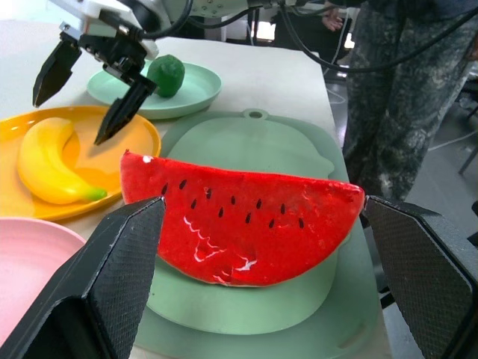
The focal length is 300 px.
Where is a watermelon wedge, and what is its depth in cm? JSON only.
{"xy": [240, 227], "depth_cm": 18.8}
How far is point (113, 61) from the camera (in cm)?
27.7
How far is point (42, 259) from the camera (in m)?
0.202
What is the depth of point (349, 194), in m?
0.175
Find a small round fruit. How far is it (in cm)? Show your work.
Pixel: (165, 75)
Opposite edges: (151, 64), (180, 86)
Apparent size = √((180 - 151)² + (86 - 64)²) = 36 px
Actual size ≈ 4.9 cm
Distance = focal length × actual size / apparent size = 300 × 4.9 / 36 = 40.8 cm
